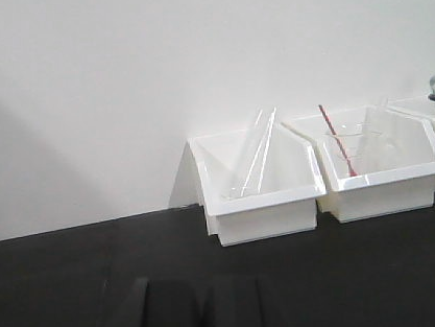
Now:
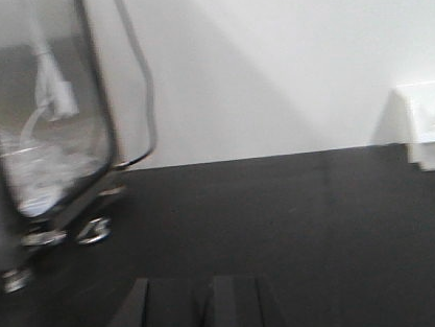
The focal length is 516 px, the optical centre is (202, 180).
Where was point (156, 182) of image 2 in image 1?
out of view
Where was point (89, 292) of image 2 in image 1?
out of view
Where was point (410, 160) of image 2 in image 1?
[209, 232]
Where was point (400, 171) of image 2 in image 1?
[197, 248]
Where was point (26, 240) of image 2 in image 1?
out of view
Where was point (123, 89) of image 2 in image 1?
out of view
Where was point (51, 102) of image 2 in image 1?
out of view
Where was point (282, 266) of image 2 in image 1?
out of view
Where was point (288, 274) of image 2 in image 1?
out of view
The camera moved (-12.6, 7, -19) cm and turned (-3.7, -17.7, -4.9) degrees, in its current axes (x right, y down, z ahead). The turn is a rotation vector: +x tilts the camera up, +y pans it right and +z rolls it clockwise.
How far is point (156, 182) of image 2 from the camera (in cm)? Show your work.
Same point in image 1: out of view, so can't triangulate
Depth ≈ 104.2 cm
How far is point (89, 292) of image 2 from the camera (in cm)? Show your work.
Same point in image 1: out of view, so can't triangulate
Depth ≈ 63.4 cm
